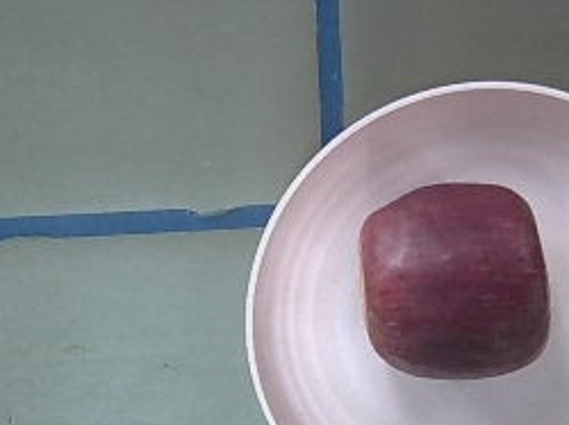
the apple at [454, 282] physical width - 6.5 cm
